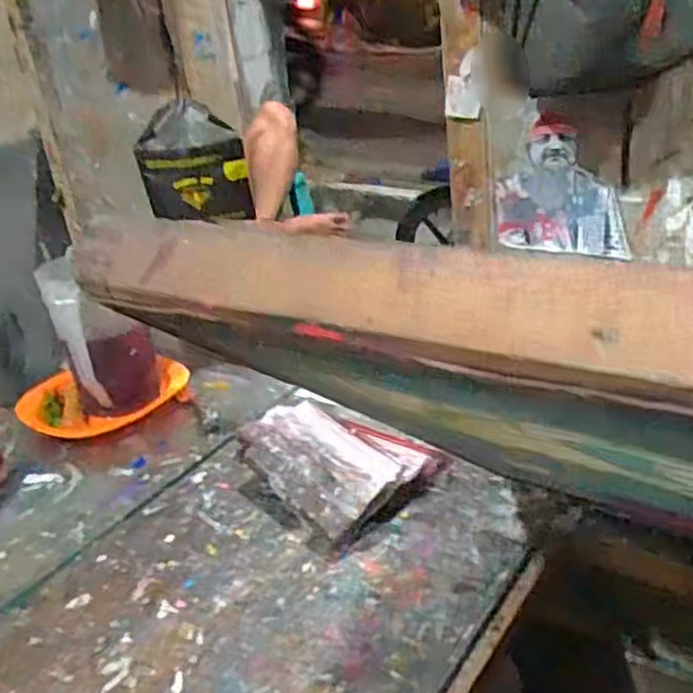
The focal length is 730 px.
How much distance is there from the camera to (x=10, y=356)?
2.50 metres

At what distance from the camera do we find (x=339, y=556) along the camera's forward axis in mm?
739

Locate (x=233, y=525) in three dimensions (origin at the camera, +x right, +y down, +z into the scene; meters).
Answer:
(-0.127, 0.200, 0.811)

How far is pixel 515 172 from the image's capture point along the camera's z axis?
0.78 m

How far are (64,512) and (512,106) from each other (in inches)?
26.85

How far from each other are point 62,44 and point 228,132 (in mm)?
368

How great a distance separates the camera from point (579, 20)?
1.852ft

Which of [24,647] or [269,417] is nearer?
[24,647]

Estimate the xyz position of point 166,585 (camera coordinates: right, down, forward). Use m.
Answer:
(-0.184, 0.244, 0.743)

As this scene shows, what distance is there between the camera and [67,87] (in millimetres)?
1192

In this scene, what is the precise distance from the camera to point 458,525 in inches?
30.32

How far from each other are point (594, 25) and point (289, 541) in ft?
1.85

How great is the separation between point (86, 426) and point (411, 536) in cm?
50.6

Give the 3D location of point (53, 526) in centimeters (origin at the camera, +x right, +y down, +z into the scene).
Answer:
(-33.8, 20.8, 83.9)

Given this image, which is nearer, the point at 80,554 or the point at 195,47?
the point at 80,554

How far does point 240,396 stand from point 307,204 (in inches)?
62.06

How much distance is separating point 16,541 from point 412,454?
1.527 ft

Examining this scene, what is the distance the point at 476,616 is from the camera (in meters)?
0.66

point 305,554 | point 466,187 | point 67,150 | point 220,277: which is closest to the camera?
point 220,277

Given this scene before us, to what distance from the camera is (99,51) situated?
1099 millimetres

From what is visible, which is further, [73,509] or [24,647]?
[73,509]

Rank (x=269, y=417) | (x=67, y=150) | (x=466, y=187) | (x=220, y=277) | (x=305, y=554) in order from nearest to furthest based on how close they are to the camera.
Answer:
(x=220, y=277) → (x=305, y=554) → (x=466, y=187) → (x=269, y=417) → (x=67, y=150)

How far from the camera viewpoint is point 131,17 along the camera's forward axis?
38.69 inches
